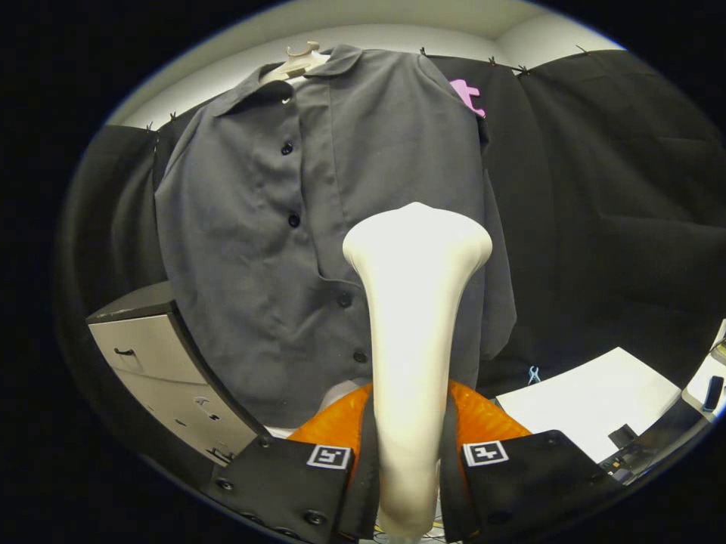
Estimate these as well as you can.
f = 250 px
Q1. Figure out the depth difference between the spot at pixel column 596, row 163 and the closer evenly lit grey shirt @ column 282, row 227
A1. 271 mm.

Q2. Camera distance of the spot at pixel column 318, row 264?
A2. 264 mm.

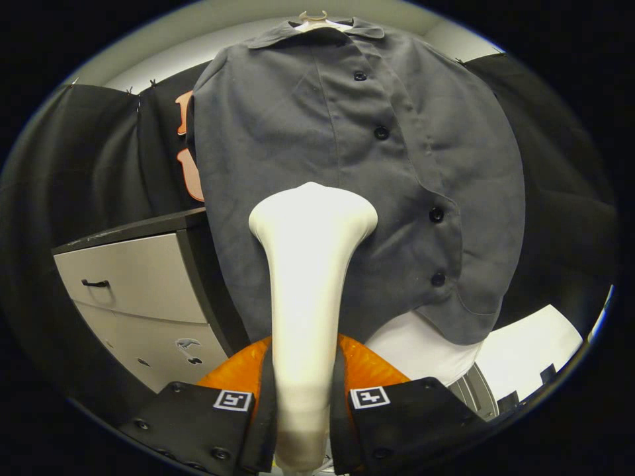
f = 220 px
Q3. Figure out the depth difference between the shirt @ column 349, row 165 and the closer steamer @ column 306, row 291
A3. 89 mm.

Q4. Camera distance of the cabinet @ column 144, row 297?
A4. 243 mm.

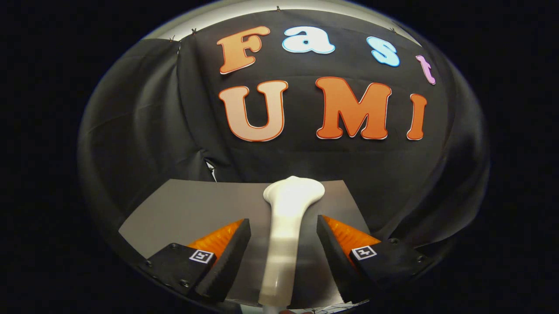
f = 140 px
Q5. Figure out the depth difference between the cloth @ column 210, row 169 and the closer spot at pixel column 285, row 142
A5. 260 mm.

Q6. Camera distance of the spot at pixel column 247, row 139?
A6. 747 mm.

